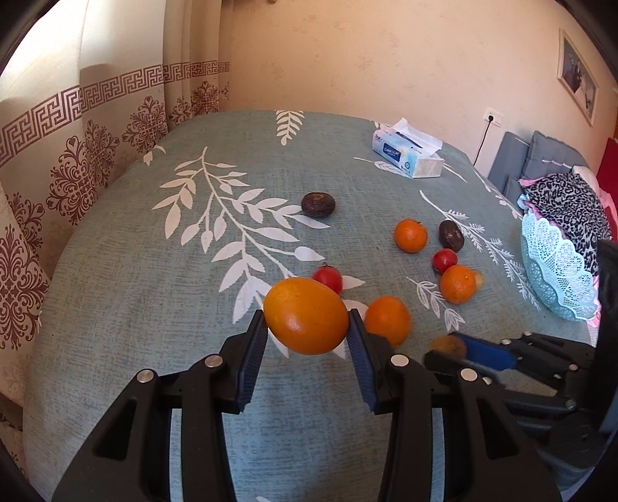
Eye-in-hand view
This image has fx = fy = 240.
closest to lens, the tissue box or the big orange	the big orange
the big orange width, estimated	43 mm
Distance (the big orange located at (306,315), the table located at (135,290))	165 mm
